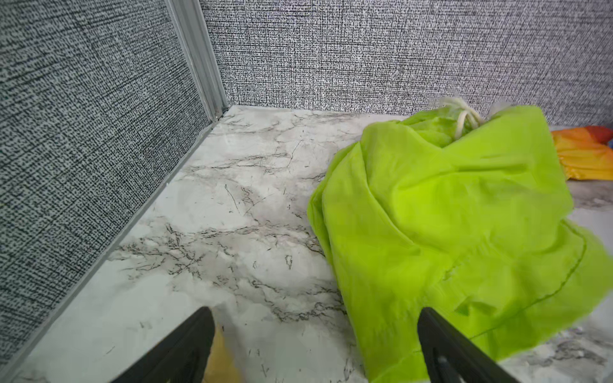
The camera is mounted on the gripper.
**Is point 380,270 nearer than 300 mm to the camera or not?
(A) No
(B) Yes**
(B)

**From where the camera sits, does point 382,362 lie nearer than point 275,287?
(A) No
(B) Yes**
(B)

**Please report the distance between the lens and point 442,43.
(A) 399 mm
(B) 188 mm
(C) 88 mm
(D) 850 mm**
(A)

**More than 200 mm between the camera and point 246,17?
(A) Yes
(B) No**
(A)

**Could you estimate how far point 507,78 is from the camera?
(A) 421 mm
(B) 107 mm
(C) 837 mm
(D) 212 mm**
(A)

**Give an estimate of the distance between point 275,287 and point 157,87.
(A) 569 mm
(B) 396 mm
(C) 276 mm
(D) 192 mm**
(B)

